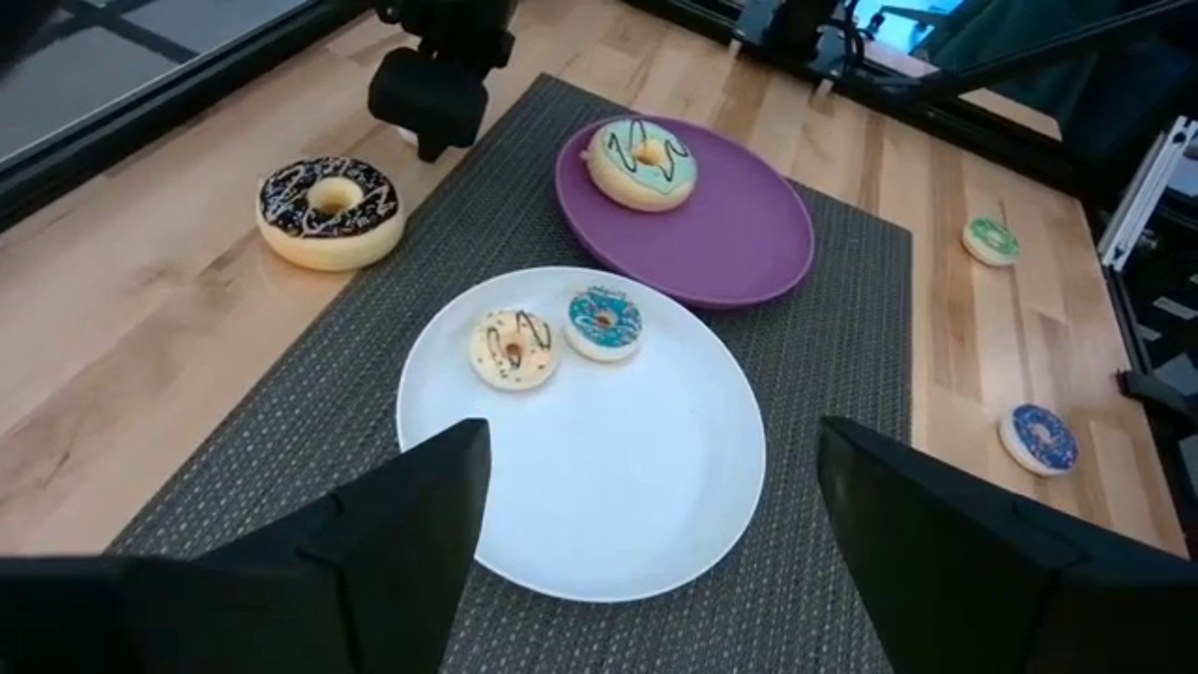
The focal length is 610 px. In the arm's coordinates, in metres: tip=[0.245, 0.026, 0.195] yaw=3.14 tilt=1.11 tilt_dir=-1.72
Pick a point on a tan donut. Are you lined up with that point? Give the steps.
Tan donut: pixel (510, 351)
Going straight down, the gripper lands: below the picture
Offset right in the picture ~ -0.017 m
Offset up in the picture ~ 0.161 m
Picture right, in the arm's axes = (cos(yaw), sin(yaw)) = (cos(3.14), sin(3.14)) = (-1.000, 0.002)
Picture up, in the arm's axes = (-sin(yaw), cos(yaw)) = (-0.002, -1.000)
Move = offset right * picture right + offset up * picture up = -0.017 * (-1.000, 0.002) + 0.161 * (-0.002, -1.000) = (0.017, -0.161) m
Target = tip + move = (0.245, 0.026) + (0.017, -0.161) = (0.262, -0.135) m
Length of the move = sqrt(0.017**2 + (-0.161)**2) = 0.162 m
Lined up (within 0.02 m)? 0.162 >= 0.02, so no
